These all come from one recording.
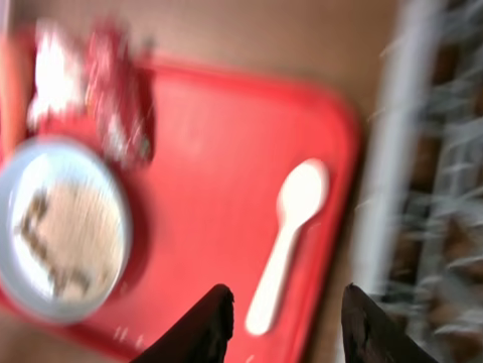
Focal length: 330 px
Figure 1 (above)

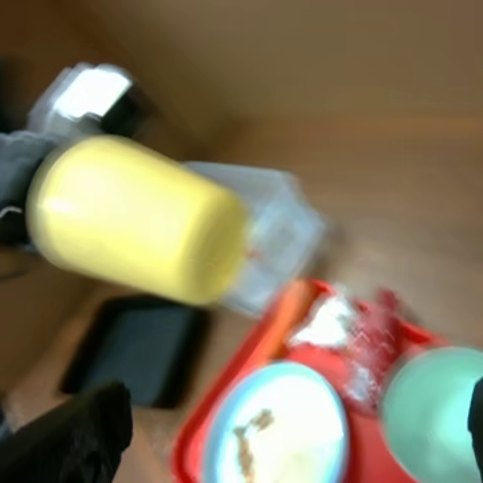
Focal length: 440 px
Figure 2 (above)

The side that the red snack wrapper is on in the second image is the right.
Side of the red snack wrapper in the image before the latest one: left.
